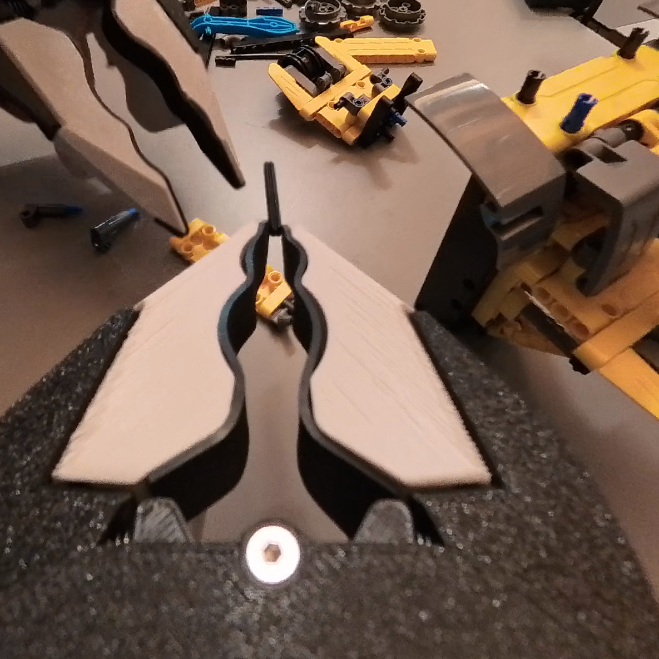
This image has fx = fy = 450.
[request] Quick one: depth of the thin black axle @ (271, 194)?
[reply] Close to 156 mm.
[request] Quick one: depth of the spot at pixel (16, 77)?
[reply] Close to 142 mm.
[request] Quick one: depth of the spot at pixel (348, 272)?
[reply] Close to 109 mm.
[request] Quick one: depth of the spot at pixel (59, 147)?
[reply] Close to 160 mm.
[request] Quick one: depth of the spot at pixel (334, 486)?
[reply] Close to 78 mm.
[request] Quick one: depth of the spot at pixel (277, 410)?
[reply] Close to 206 mm.
